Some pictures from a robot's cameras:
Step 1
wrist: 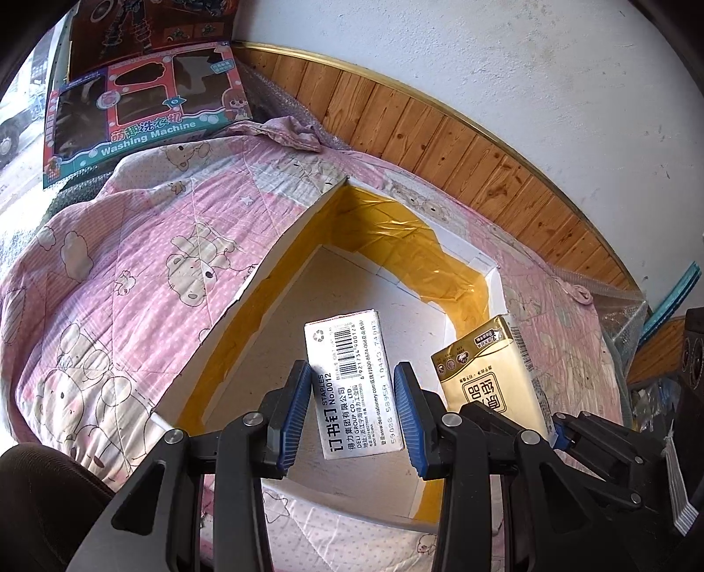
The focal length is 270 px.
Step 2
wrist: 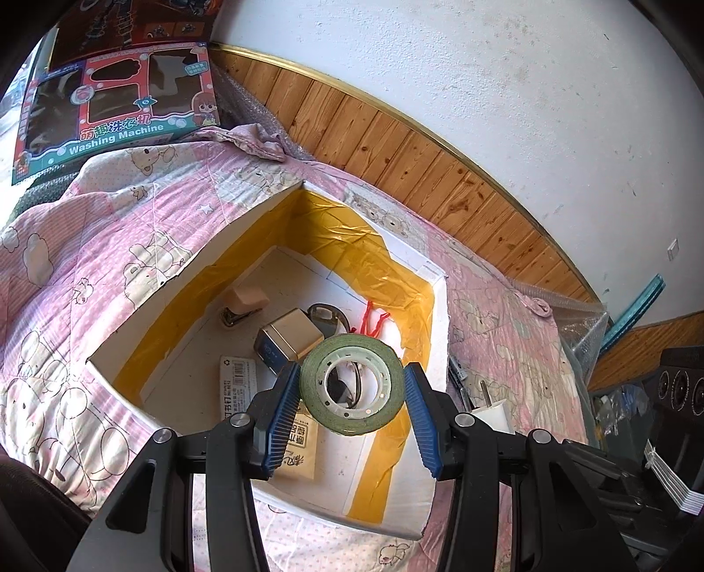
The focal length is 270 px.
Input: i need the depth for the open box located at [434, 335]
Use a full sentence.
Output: The range from the camera to the open box located at [434, 335] is 0.277 meters.
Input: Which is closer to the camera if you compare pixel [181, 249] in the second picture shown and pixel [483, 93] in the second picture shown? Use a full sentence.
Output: Weighing pixel [181, 249] in the second picture shown against pixel [483, 93] in the second picture shown for camera distance, the nearer is pixel [181, 249] in the second picture shown.
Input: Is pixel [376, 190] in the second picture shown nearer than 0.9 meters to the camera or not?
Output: Yep.
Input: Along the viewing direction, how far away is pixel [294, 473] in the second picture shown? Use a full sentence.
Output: In camera coordinates, pixel [294, 473] in the second picture shown has a depth of 0.192 meters.
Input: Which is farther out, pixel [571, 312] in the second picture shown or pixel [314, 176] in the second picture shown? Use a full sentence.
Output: When pixel [571, 312] in the second picture shown and pixel [314, 176] in the second picture shown are compared by camera distance, the farther is pixel [571, 312] in the second picture shown.
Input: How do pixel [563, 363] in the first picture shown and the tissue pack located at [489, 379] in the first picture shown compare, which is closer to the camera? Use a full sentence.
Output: Between pixel [563, 363] in the first picture shown and the tissue pack located at [489, 379] in the first picture shown, the one that comes first in depth is the tissue pack located at [489, 379] in the first picture shown.
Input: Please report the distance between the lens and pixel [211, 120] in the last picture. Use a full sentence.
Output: By my estimate, pixel [211, 120] in the last picture is 0.435 meters from the camera.
